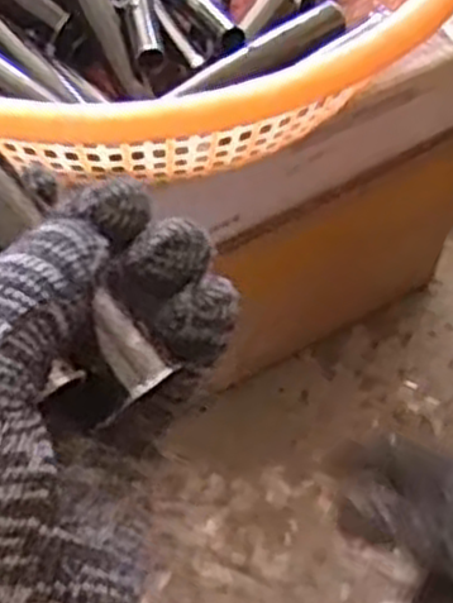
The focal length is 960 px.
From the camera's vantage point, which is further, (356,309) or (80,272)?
(356,309)

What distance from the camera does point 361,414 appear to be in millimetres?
804

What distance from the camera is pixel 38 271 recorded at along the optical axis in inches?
8.41

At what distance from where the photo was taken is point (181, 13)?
56.9cm

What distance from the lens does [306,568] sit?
2.297 feet

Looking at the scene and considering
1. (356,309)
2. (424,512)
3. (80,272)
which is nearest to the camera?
(80,272)

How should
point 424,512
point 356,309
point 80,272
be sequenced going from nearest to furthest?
point 80,272
point 424,512
point 356,309

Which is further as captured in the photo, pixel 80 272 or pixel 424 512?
pixel 424 512

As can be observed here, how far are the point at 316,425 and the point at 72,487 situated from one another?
58.5cm

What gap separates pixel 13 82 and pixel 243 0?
0.606ft

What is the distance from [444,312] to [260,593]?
304 millimetres

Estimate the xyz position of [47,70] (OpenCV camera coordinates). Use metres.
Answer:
(-0.102, -0.133, 0.538)

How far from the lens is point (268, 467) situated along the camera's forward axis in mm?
772

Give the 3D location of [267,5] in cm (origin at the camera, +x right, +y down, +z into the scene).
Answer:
(2.5, -17.9, 57.7)

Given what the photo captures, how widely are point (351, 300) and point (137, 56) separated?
356 millimetres

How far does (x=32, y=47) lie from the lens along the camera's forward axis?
0.55 metres

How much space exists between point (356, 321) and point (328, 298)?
3.9 centimetres

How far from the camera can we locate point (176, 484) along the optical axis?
2.447ft

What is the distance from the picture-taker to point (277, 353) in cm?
83.0

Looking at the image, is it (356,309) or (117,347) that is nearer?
(117,347)

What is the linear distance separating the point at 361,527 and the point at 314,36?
26.8cm

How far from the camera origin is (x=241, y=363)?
820mm

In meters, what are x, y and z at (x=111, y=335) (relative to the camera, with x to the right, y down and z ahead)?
(-0.028, 0.008, 0.237)
